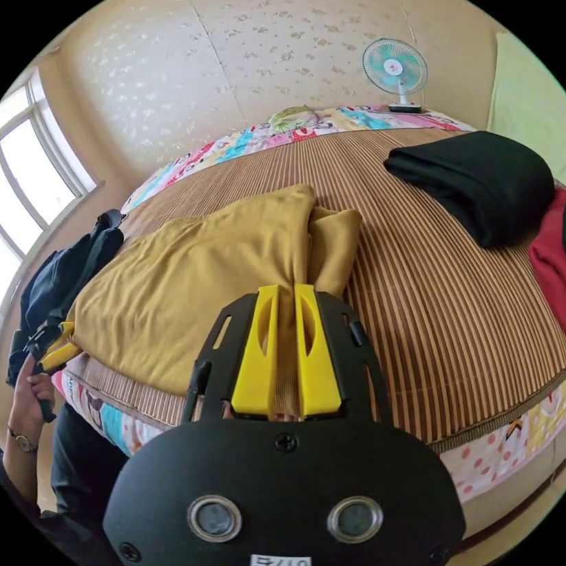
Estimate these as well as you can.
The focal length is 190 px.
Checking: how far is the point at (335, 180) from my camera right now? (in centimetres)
Approximately 34.5 centimetres
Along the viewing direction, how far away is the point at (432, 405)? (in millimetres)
Approximately 103 millimetres
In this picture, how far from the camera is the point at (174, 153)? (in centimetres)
Approximately 126.8 centimetres
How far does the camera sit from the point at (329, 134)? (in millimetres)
Approximately 597 millimetres
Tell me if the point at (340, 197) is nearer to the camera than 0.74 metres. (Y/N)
Y
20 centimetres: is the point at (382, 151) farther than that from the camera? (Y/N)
Y
